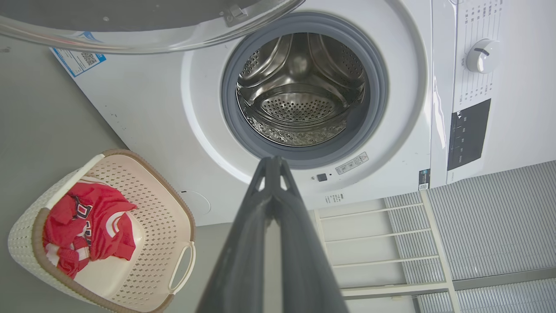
**Question:** In this picture, how far from the camera is the point at (364, 38)?
**Answer:** 37.0 cm

**Question:** Which is closer: the point at (326, 68), the point at (504, 37)?
**Answer:** The point at (504, 37)

**Question:** Tell me if the point at (415, 267) is farther away than the point at (204, 128). Return a boolean.
**Answer:** True

**Question:** Say the depth of the point at (166, 170).
**Answer:** 57.6 cm

**Question:** what depth is the point at (47, 187) at
**Answer:** 38.9 cm

**Question:** Roughly how far is the point at (364, 38) from the point at (204, 128) in the actual scene?
**Answer:** 37.7 cm

